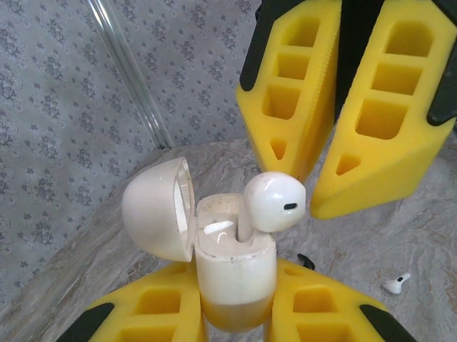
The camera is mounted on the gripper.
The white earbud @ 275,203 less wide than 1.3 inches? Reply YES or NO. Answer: YES
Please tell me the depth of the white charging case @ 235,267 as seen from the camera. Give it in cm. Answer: Close to 6.1 centimetres.
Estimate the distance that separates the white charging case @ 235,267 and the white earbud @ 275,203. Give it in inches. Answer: 0.7 inches or so.
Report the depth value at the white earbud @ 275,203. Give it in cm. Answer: I'd say 6.4 centimetres.
